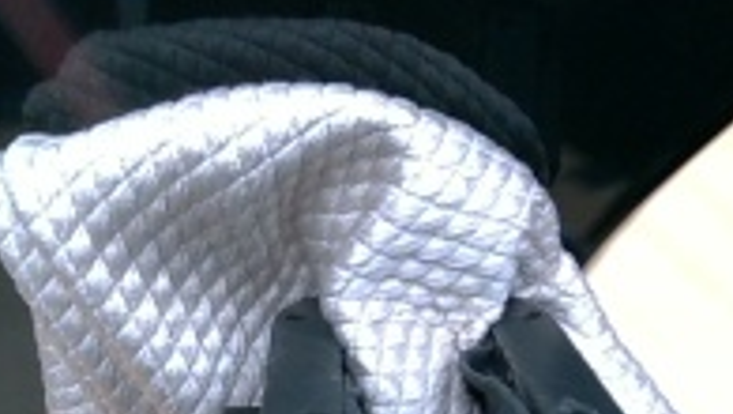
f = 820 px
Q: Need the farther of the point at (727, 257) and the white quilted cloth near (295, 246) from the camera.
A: The point at (727, 257).
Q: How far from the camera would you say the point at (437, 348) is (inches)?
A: 3 inches.
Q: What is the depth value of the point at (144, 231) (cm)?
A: 9 centimetres.
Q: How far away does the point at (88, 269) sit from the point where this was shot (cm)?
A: 9 centimetres.
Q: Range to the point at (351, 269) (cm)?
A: 9 centimetres.
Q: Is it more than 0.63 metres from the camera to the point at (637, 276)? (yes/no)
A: No.
